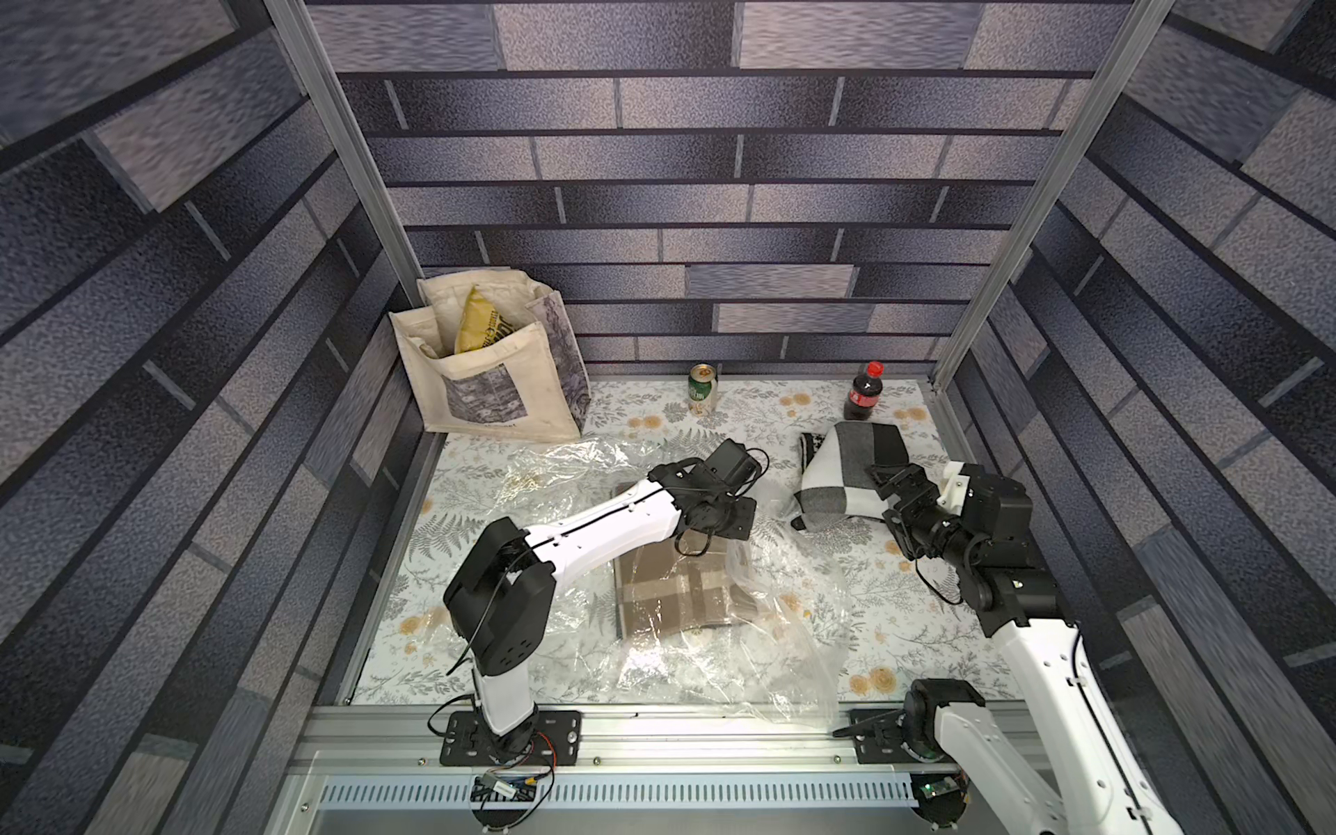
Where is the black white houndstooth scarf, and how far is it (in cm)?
(808, 441), 105.3 cm
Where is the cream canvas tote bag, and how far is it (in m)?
(498, 357), 0.901 m
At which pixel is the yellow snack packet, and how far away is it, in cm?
(480, 325), 99.7 cm
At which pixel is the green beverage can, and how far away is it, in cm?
(703, 384), 107.6 cm
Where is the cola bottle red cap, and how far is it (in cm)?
(868, 385), 106.8 cm
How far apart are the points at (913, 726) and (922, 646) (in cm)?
18.9
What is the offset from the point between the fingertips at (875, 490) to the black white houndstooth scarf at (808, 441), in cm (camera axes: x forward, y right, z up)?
27.8, -2.9, 6.5
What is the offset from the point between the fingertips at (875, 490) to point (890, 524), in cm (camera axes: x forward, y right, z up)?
-0.3, 2.1, -5.2
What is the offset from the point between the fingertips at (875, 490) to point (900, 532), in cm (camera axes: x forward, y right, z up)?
-7.6, 0.4, -4.9
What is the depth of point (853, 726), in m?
0.761
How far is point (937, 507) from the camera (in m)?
0.669
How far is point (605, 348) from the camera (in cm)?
121.4
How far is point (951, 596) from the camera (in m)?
0.894
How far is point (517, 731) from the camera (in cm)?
65.0
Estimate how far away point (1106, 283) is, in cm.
79.1
